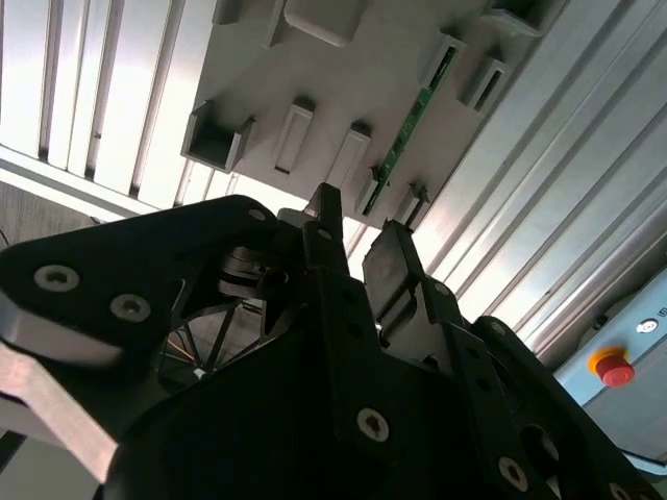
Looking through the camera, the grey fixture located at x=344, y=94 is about 308 mm away.
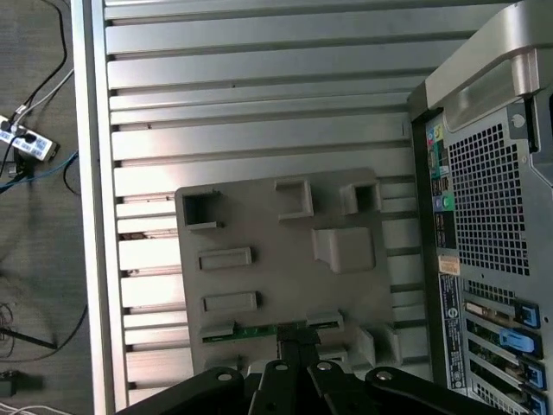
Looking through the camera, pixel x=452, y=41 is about 382 mm away.
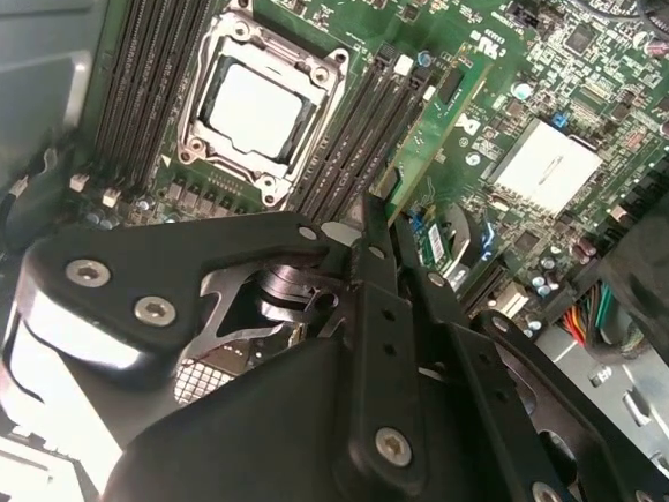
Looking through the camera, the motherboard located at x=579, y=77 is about 234 mm away.
